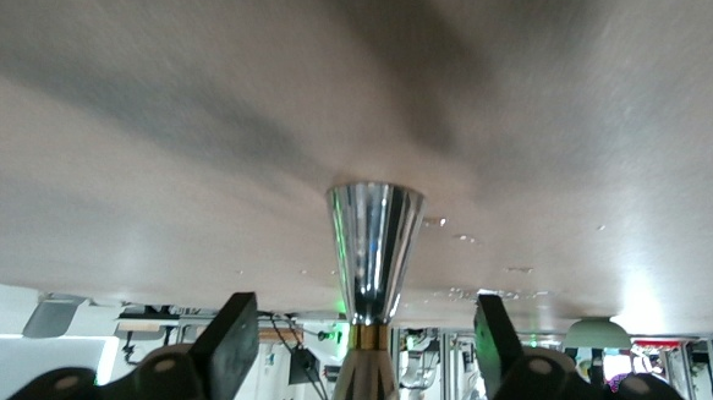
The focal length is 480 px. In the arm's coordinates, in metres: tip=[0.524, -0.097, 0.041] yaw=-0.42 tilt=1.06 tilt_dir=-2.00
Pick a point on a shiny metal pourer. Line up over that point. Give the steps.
Shiny metal pourer: pixel (376, 215)
Where the gripper would land: (365, 330)
Gap right in the image: about 0.003 m
Gap up in the image: about 0.005 m
Image right, in the arm's axes = (cos(yaw), sin(yaw)) = (cos(-0.42), sin(-0.42)) = (0.913, -0.408)
Image up, in the arm's axes = (-sin(yaw), cos(yaw)) = (0.408, 0.913)
Move = gap right * image right + gap up * image up = 0.003 * (0.913, -0.408) + 0.005 * (0.408, 0.913) = (0.005, 0.003) m
New position = tip + move = (0.524, -0.097) + (0.005, 0.003) = (0.529, -0.094) m
Length of the move = sqrt(0.005^2 + 0.003^2) = 0.006 m
Lined up before moving (within 0.02 m)? 0.006 < 0.02, so yes
